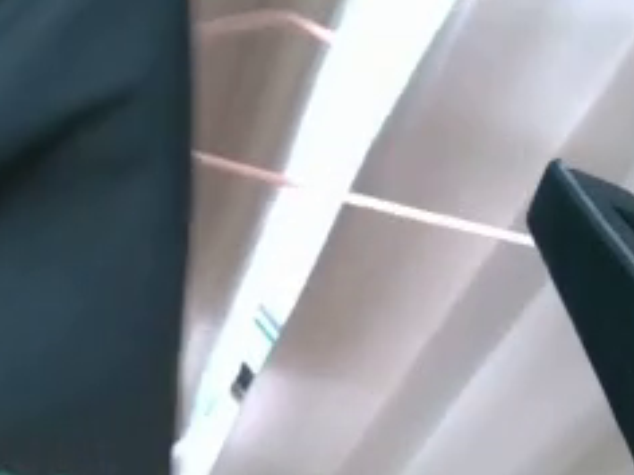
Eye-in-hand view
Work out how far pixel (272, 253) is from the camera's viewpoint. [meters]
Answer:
0.90 meters from the camera.
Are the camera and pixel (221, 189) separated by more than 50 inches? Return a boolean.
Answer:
false
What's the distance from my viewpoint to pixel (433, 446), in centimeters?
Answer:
Around 80 centimeters.
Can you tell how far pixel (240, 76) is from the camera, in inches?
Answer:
It's about 34 inches away.
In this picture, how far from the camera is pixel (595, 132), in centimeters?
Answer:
Depth: 58 centimeters.
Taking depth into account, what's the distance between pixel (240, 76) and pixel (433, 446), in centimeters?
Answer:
Straight line: 39 centimeters.
